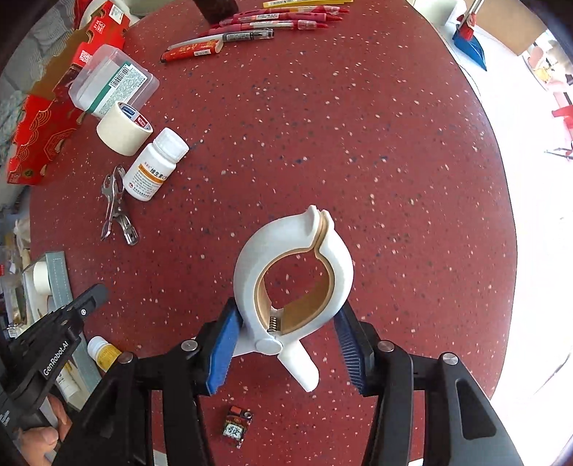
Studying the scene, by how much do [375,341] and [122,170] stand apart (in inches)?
11.04

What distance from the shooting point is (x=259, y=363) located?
0.198 m

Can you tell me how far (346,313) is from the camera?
93mm

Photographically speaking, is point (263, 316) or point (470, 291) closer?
point (263, 316)

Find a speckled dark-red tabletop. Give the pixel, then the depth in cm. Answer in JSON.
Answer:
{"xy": [377, 159], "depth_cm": 18.2}

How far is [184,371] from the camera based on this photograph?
0.184ft

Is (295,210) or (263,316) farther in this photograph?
(295,210)

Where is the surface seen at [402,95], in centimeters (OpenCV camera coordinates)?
(11.7, -14.3, 17.6)

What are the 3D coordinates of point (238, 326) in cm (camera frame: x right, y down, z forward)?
(-2.3, 4.5, 10.0)

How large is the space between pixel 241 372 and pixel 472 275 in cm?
26.8

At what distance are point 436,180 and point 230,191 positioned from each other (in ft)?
0.637

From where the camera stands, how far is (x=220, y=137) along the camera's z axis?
0.190 meters

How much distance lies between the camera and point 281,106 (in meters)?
0.188

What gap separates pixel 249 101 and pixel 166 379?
22.0 cm

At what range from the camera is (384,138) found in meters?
0.181

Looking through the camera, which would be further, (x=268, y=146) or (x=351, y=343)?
(x=268, y=146)

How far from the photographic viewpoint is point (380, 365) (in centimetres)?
6.2

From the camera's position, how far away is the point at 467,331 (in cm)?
17.5
